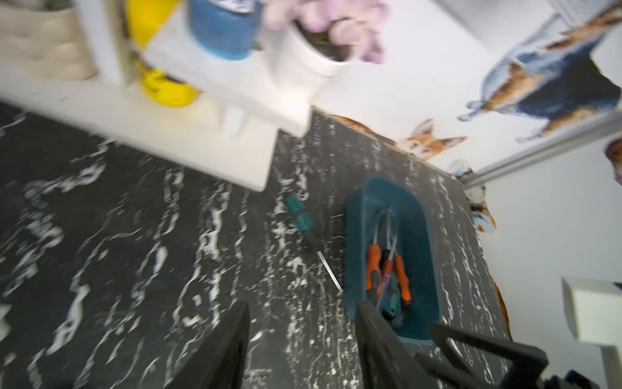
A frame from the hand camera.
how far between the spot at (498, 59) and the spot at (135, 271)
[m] 0.665
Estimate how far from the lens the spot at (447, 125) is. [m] 0.547
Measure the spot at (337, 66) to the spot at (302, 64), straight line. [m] 0.031
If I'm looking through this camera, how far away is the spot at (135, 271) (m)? 0.245
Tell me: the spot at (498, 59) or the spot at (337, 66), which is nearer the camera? spot at (337, 66)
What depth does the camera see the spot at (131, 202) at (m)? 0.266
